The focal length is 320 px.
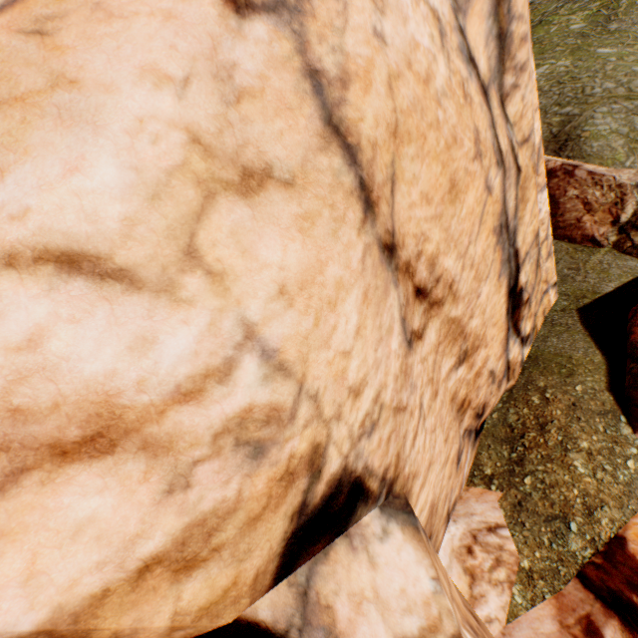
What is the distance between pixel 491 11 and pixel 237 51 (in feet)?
16.6

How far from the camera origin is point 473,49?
469 centimetres

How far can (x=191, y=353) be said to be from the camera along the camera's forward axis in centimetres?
186

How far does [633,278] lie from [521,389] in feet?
20.0

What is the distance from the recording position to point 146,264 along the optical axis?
1.75 m

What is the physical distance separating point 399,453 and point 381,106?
3.66 m

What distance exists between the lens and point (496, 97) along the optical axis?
5434mm

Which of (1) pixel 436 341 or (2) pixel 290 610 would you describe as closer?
(2) pixel 290 610

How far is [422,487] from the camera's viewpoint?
4766 mm

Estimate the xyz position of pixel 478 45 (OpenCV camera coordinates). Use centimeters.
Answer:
(242, -416, 485)

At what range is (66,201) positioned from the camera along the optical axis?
1.55m

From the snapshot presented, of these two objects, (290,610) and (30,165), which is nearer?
(30,165)

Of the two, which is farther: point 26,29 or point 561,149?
point 561,149

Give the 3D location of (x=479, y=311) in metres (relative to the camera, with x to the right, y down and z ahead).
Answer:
(3.16, -0.15, 6.26)

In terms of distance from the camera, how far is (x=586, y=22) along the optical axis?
26688 millimetres

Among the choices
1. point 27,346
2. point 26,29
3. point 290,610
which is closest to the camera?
point 27,346

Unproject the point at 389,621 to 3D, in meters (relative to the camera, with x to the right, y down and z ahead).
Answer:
(0.73, 3.13, 3.30)

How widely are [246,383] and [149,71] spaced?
1887 millimetres

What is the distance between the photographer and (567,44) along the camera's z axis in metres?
24.5

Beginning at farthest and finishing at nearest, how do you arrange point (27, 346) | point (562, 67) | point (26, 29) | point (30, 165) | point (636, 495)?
1. point (562, 67)
2. point (636, 495)
3. point (26, 29)
4. point (30, 165)
5. point (27, 346)

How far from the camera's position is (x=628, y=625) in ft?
17.1

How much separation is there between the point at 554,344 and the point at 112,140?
12679mm

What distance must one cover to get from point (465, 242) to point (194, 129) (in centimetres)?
433
